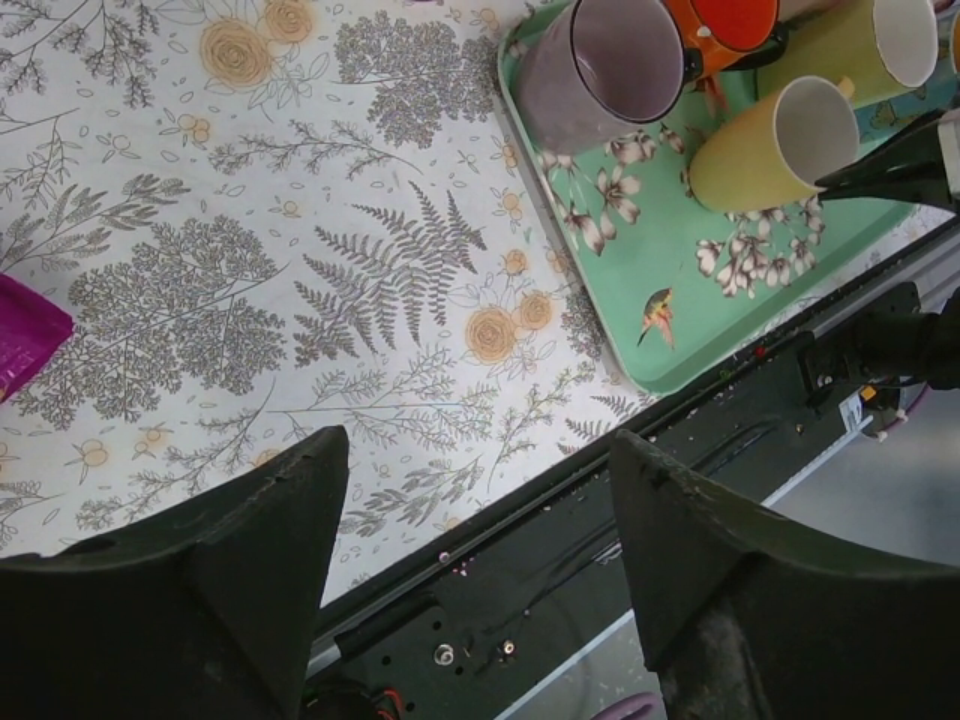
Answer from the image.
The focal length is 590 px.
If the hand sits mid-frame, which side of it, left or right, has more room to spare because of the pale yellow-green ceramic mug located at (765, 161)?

Left

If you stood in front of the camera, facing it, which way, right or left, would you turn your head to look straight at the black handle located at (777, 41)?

Left

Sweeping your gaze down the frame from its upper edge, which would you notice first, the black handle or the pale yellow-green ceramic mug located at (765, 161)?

The black handle

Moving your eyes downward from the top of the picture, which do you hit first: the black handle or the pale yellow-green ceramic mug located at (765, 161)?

The black handle

